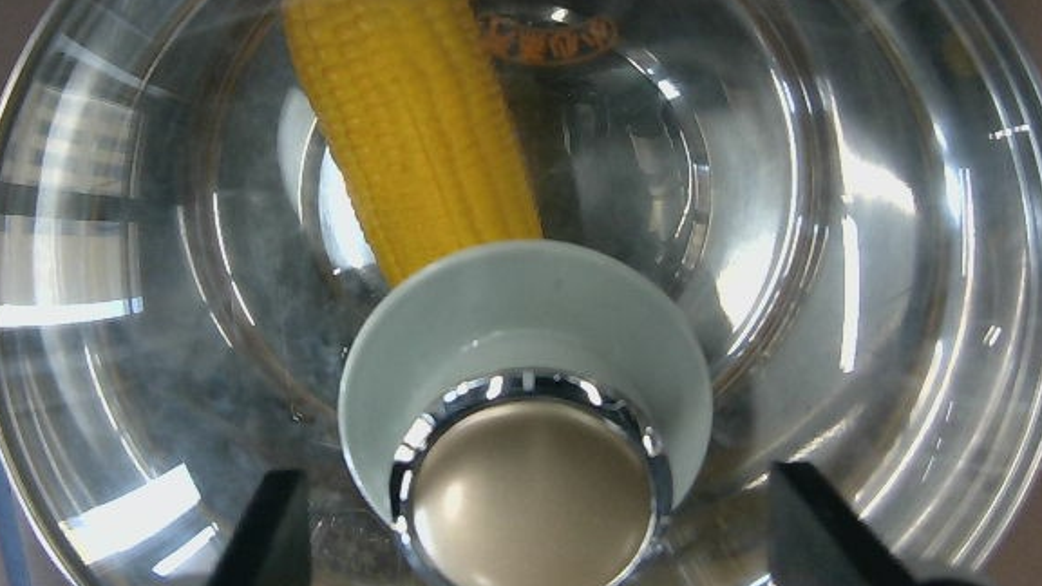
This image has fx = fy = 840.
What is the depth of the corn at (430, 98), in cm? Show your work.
Physical span ≈ 4.9 cm
Edges: (326, 138), (495, 74)
Span in pixels = √((495 - 326)² + (138 - 74)²) = 181 px
Depth = focal length × physical span / span in pixels = 840 × 4.9 / 181 = 22.7 cm
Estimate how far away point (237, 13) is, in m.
0.195
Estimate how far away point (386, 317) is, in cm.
15.2
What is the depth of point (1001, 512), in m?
0.190
